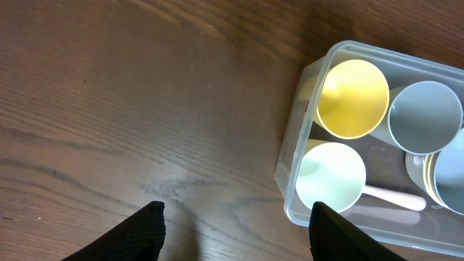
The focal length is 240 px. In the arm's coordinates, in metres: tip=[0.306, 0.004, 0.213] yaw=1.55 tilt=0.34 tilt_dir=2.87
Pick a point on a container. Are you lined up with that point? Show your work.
Container: at (432, 233)
Going straight down, the gripper lands at: (218, 135)
Error right in the picture ~ 0.282 m
Error up in the picture ~ -0.124 m
Picture right, in the arm's axes = (cos(yaw), sin(yaw)) = (cos(1.55), sin(1.55)) = (0.021, 1.000)
Picture up, in the arm's axes = (-sin(yaw), cos(yaw)) = (-1.000, 0.021)
Move = error right * picture right + error up * picture up = 0.282 * (0.021, 1.000) + (-0.124) * (-1.000, 0.021) = (0.130, 0.279) m
New position = tip + move = (0.306, 0.004) + (0.130, 0.279) = (0.436, 0.283) m
Length of the move = sqrt(0.130**2 + 0.279**2) = 0.308 m
Lined up (within 0.02 m)? 0.308 >= 0.02, so no
